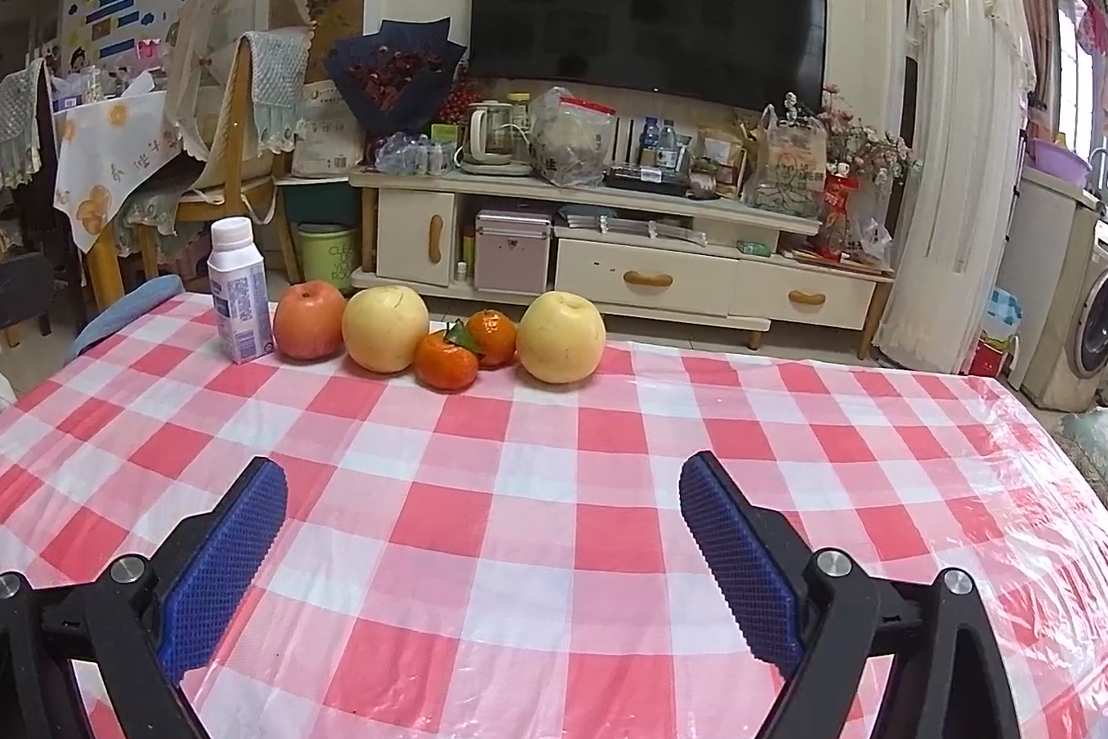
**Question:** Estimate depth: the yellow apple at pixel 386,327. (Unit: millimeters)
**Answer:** I'd say 427 millimeters.

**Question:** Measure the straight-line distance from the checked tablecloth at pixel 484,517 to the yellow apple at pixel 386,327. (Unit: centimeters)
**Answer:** ~19.3 centimeters

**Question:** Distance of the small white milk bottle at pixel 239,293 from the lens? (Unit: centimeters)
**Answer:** 42.5 centimeters.

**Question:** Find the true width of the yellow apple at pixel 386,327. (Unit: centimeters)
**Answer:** Somewhere near 7.9 centimeters.

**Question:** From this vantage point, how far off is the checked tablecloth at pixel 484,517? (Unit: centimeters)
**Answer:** Somewhere near 30.1 centimeters.

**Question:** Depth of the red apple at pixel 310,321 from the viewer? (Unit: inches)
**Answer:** Somewhere near 17.5 inches.

